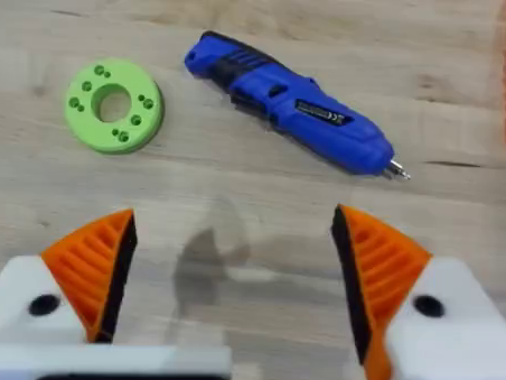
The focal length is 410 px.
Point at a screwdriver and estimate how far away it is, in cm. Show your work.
Location: (292, 101)
Edge pixels: (195, 43), (409, 174)
Span in pixels = sqrt((409 - 195)^2 + (174 - 43)^2) = 251 px
Actual span ≈ 23.1 cm
Depth = focal length * actual span / span in pixels = 410 * 23.1 / 251 = 37.7 cm
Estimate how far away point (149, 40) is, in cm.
40.8
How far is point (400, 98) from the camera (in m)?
0.395
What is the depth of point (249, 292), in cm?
37.4
